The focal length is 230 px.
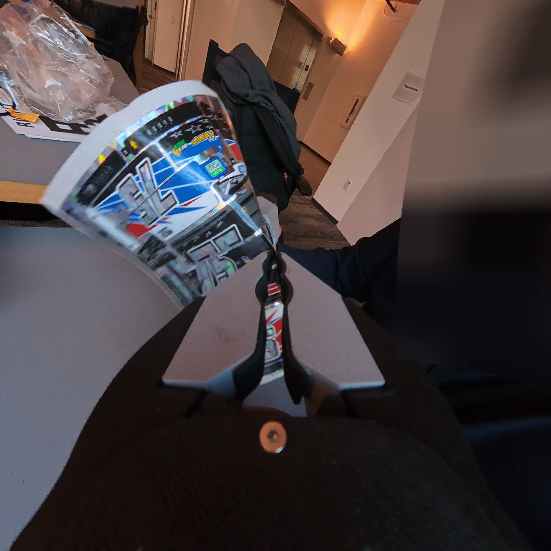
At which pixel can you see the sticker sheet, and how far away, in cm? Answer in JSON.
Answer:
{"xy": [155, 190], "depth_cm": 11.4}

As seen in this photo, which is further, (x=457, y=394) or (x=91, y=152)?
(x=457, y=394)

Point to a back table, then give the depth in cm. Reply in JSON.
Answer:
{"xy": [18, 161], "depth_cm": 32.9}

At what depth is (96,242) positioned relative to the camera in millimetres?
366

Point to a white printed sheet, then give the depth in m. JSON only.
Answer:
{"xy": [59, 128], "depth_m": 0.434}

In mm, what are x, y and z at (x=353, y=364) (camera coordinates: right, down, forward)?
(23, 27, 69)

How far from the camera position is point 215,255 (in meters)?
0.141

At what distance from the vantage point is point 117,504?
0.135 ft

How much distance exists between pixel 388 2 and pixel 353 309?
6854mm

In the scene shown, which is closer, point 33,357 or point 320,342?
point 320,342

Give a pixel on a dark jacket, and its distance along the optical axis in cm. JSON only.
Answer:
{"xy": [259, 98], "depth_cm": 92.6}

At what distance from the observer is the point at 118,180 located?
10.7 centimetres

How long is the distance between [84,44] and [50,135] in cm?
27.2

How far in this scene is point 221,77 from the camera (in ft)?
2.955

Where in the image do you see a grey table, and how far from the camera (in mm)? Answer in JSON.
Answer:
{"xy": [59, 327], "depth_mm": 259}

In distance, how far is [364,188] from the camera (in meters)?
2.592

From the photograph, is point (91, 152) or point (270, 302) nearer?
point (91, 152)

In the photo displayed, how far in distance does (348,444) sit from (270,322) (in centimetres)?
11.4

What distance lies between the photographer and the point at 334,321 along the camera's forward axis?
8.3 centimetres

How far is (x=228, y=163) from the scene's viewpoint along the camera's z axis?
0.128 m

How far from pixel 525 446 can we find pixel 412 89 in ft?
9.491

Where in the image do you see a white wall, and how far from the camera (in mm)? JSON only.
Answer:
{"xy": [372, 143], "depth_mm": 2486}

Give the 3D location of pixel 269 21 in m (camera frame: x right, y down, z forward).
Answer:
(-0.113, -4.879, 4.449)
